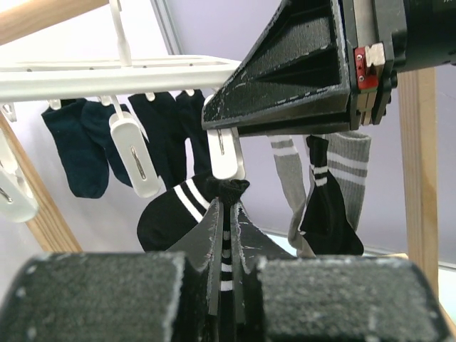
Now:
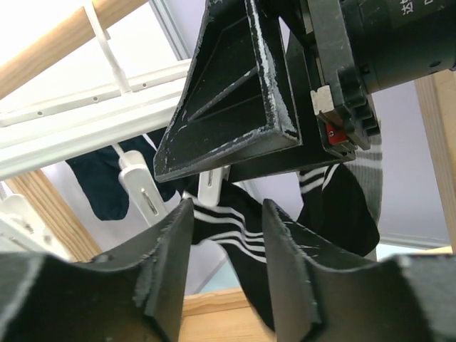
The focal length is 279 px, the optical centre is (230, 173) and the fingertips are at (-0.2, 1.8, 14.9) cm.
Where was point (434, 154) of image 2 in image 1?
[407, 164]
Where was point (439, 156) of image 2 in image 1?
[411, 165]
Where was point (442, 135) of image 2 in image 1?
[417, 146]
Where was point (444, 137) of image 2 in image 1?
[419, 148]
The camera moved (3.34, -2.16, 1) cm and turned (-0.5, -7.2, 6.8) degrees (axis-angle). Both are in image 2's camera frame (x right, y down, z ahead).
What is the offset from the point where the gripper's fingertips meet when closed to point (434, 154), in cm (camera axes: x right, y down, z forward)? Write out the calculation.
Match in image 1: (407, 164)
Lens distortion: small
Without the rotation = (407, 164) rotated by (0.5, 7.2, -6.8) degrees = (458, 135)
Parallax in x = 458 − 434 = 24 px
Pixels from centre = 458 − 230 = 228 px
Depth = (focal length × move right − pixels from centre × move ahead) / parallax = (279 × 3.34 − 228 × 1) / 24 = (931.86 − 228) / 24 = 703.86 / 24 = 29.3 cm
Right of the camera ≈ 21.7 cm
Down from the camera ≈ -1.9 cm
From the fingertips = (right, down, depth) − fingertips = (21.7, -1.9, 29.3) − (-0.2, 1.8, 14.9) = (21.9, -3.7, 14.4) cm
Between the fingers? no
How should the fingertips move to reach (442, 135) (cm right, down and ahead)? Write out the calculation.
Match in image 1: (417, 146)
Lens distortion: small
Without the rotation = (417, 146) rotated by (0.5, 7.2, -6.8) degrees = (468, 114)
Parallax in x = 468 − 442 = 26 px
Pixels from centre = 468 − 230 = 238 px
Depth = (focal length × move right − pixels from centre × move ahead) / parallax = (279 × 3.34 − 238 × 1) / 26 = (931.86 − 238) / 26 = 693.86 / 26 = 26.7 cm
Right of the camera ≈ 20.5 cm
Down from the camera ≈ -3.7 cm
From the fingertips = (right, down, depth) − fingertips = (20.5, -3.7, 26.7) − (-0.2, 1.8, 14.9) = (20.7, -5.5, 11.8) cm
Between the fingers? no
